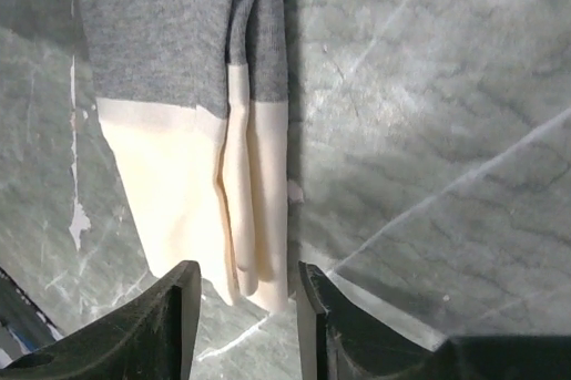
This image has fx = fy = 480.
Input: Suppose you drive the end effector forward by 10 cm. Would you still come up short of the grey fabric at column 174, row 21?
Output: no
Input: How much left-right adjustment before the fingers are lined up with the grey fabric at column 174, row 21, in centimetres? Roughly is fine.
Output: 2 cm to the left
